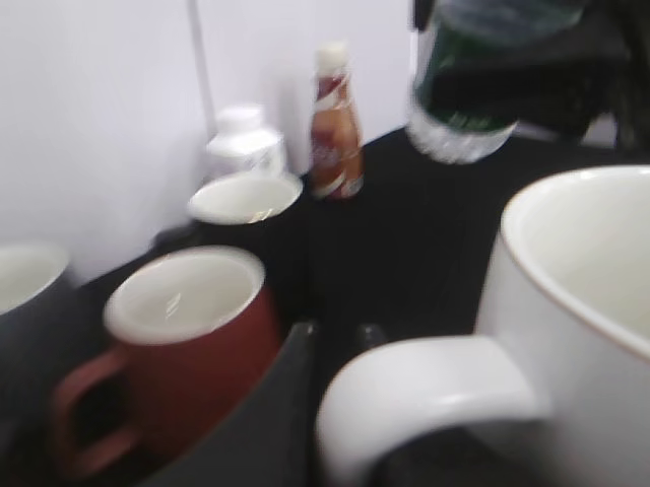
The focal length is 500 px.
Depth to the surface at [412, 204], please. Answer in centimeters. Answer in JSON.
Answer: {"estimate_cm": 52.2}
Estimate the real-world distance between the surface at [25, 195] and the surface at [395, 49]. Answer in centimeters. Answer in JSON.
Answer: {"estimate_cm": 55.2}
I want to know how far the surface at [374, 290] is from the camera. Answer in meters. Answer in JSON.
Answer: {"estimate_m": 0.391}
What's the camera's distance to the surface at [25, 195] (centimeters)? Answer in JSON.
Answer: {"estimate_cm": 39.3}
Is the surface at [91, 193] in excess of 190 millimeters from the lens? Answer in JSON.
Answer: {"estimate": true}
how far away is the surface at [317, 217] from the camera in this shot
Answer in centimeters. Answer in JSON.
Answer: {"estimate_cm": 50.7}
